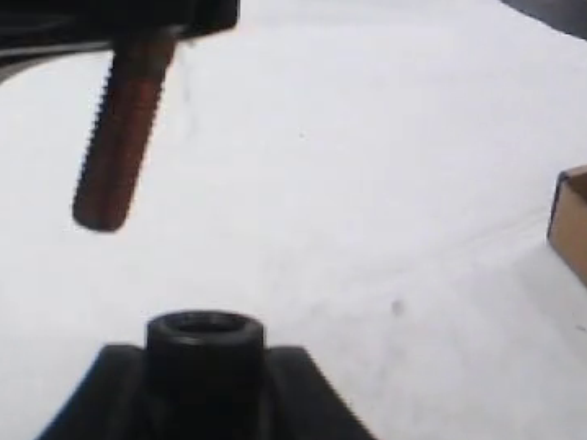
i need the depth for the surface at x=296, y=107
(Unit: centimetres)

51.2

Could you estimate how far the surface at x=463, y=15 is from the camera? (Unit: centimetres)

60.3

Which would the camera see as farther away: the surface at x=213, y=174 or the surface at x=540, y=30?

surface at x=540, y=30

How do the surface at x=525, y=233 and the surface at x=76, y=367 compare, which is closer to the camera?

surface at x=76, y=367

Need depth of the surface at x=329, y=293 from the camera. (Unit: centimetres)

38.0

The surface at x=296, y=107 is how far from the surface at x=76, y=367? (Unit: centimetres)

23.6

